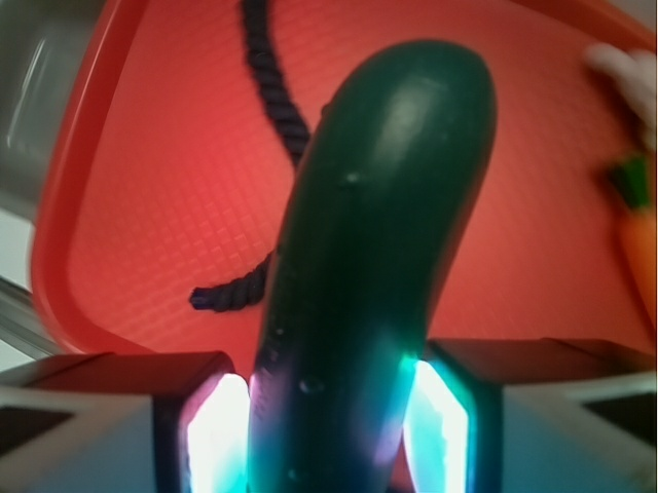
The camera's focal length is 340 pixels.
Query: Looking at this photo, what's the depth of point (157, 160), in meters? Reply in plain English.
Result: The camera is 0.206 metres from point (157, 160).
Query: distance camera point (313, 108)
[meters] Reply in plain English.
Result: It's about 0.195 metres away.
Query: How much more depth does point (27, 353) have than point (599, 15), in meters? Reply in plain English.
Result: 0.052 metres more distance.
Query: Looking at this photo, is point (96, 326) farther from the camera than point (609, 175)? Answer yes or no.
Result: yes
